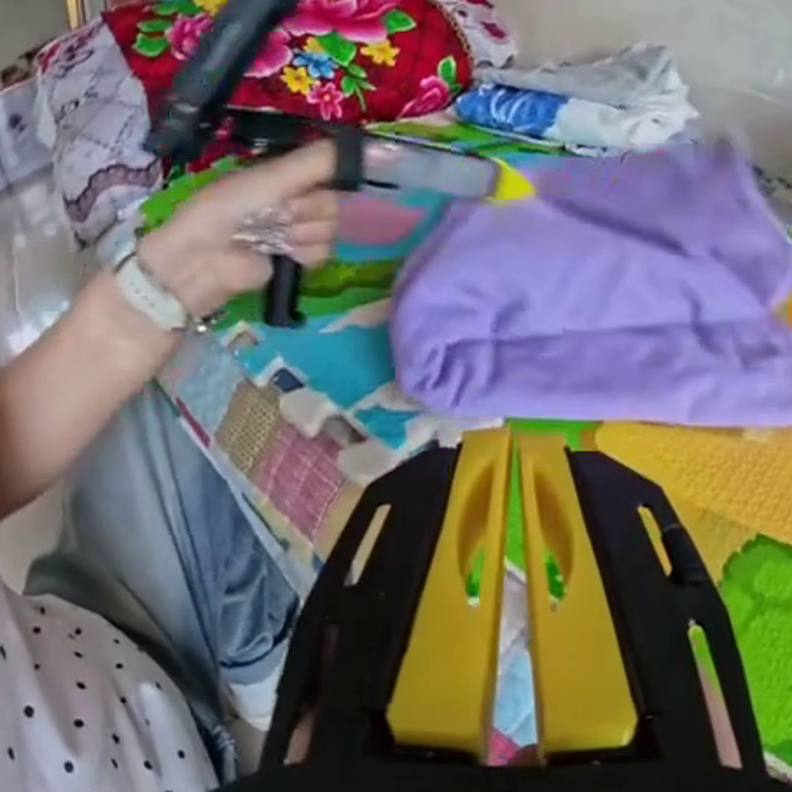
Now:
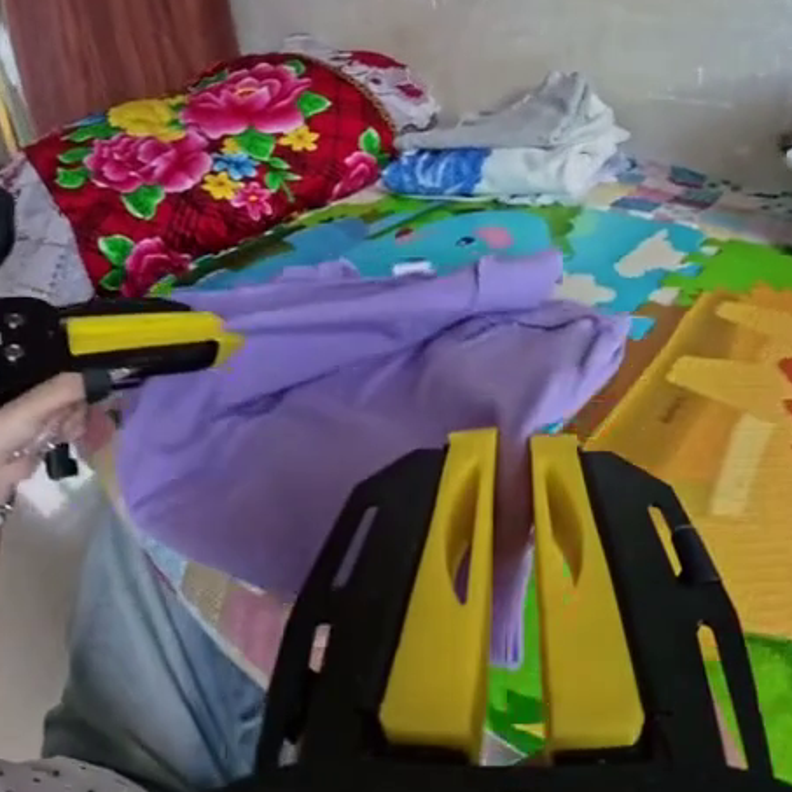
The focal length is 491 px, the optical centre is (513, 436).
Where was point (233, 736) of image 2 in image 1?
[217, 605]
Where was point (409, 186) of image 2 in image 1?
[481, 117]
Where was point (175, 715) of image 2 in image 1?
[168, 571]
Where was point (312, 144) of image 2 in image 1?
[391, 59]
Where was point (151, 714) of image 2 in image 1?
[144, 566]
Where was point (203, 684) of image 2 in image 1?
[198, 547]
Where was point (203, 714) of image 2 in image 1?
[194, 576]
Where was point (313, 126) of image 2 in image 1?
[396, 43]
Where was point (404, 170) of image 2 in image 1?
[479, 101]
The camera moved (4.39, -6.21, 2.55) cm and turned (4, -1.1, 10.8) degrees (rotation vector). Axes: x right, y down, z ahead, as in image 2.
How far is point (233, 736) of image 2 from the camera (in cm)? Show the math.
Same point in image 1: (217, 605)
Lens distortion: too large to triangulate
Estimated depth ≈ 50.6 cm
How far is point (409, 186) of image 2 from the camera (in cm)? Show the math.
Same point in image 1: (481, 117)
Lens distortion: too large to triangulate
Estimated depth ≈ 87.1 cm
